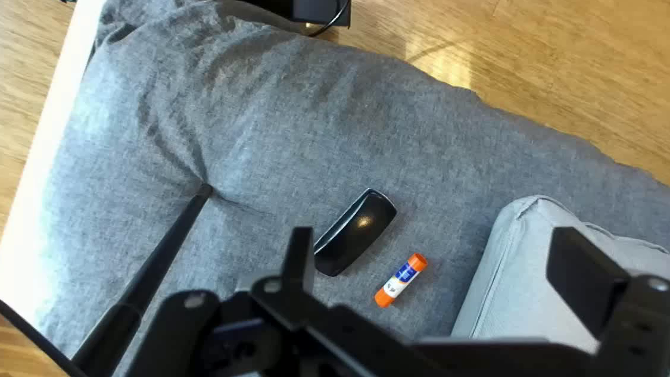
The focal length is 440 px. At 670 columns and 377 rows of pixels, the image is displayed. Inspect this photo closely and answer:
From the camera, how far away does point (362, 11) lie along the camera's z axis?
114.8 cm

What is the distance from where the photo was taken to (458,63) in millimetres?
1190

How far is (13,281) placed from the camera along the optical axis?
68.6 cm

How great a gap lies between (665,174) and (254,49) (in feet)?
4.210

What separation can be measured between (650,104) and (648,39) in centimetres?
18.9

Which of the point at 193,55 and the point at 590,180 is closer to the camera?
the point at 193,55

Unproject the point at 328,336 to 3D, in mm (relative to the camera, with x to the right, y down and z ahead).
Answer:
(-1, 30, 88)

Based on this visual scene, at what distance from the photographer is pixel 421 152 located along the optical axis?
70.9 centimetres

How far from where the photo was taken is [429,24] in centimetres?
117.0

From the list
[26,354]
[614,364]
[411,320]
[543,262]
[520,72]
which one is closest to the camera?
[614,364]

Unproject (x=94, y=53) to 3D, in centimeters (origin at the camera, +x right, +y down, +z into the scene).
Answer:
(-37.5, -21.0, 69.9)

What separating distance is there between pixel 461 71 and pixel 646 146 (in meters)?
0.621

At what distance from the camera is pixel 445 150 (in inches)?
28.42

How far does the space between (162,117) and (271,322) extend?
2.027ft

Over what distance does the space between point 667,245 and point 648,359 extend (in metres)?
0.835

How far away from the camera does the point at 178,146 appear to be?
0.669 meters

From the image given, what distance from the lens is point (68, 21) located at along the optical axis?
104.6 cm

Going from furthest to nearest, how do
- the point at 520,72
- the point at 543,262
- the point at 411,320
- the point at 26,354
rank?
the point at 520,72 → the point at 411,320 → the point at 543,262 → the point at 26,354

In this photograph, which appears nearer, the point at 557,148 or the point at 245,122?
the point at 245,122

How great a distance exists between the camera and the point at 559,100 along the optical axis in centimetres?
123.4

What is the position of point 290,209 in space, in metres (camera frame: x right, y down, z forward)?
(-0.069, 0.033, 0.688)

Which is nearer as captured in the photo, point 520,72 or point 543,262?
point 543,262

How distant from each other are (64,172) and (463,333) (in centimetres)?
65.2
